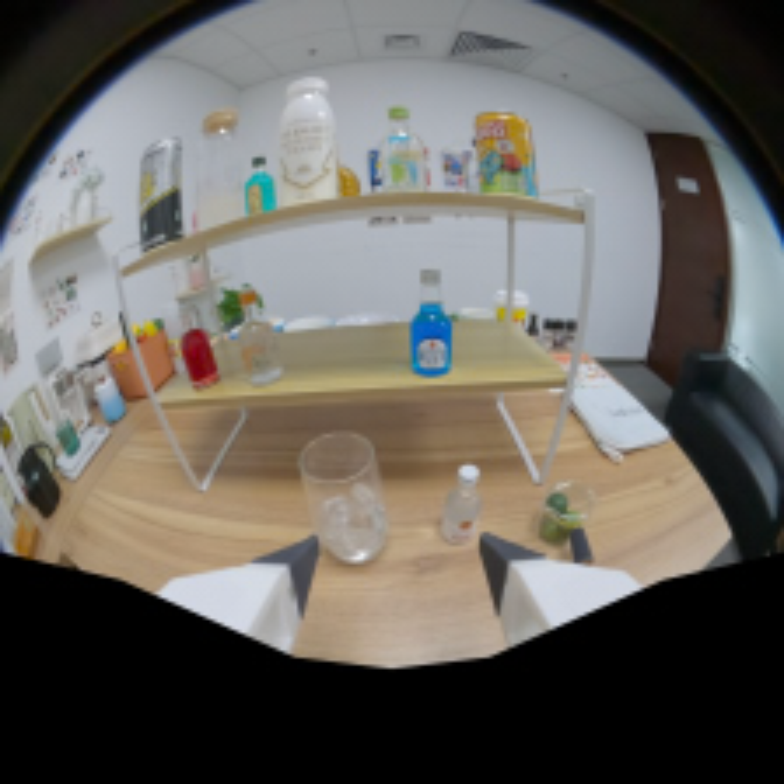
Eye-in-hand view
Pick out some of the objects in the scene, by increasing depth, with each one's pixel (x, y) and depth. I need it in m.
- clear glass bottle: [404, 169]; 0.200 m
- glass cup with limes: [565, 509]; 0.269 m
- blue liquid bottle: [428, 330]; 0.271 m
- white bottle: [460, 516]; 0.274 m
- clear glass bottle: [257, 341]; 0.276 m
- clear glass bottle: [260, 190]; 0.287 m
- red liquid bottle: [197, 355]; 0.287 m
- clear drinking glass: [341, 477]; 0.288 m
- two-tier wooden shelf: [341, 362]; 0.336 m

